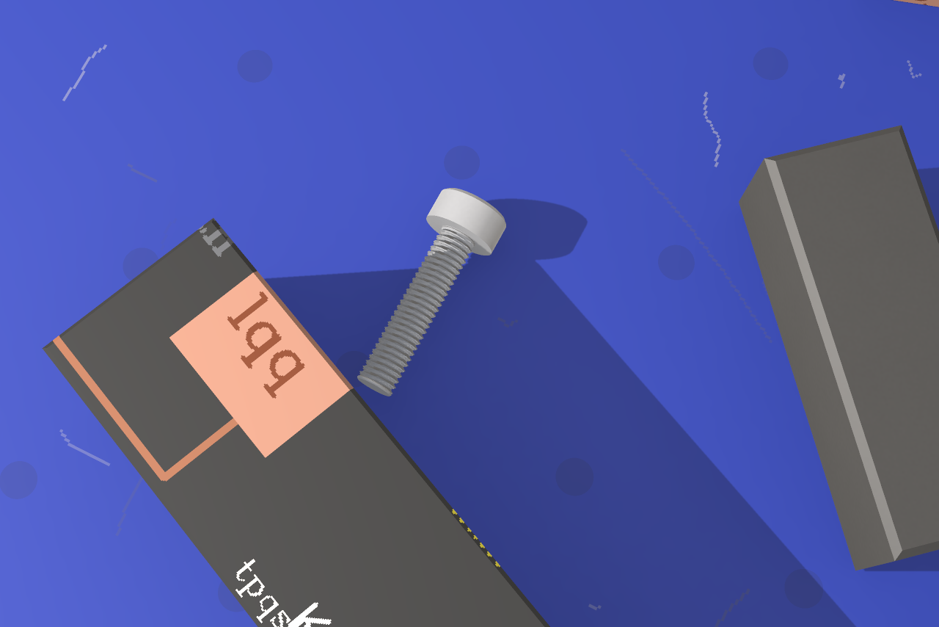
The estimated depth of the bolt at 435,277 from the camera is 281 millimeters.
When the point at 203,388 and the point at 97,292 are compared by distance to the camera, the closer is the point at 203,388.
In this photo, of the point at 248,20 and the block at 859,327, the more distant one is the point at 248,20.
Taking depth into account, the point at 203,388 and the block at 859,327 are 120 millimeters apart.
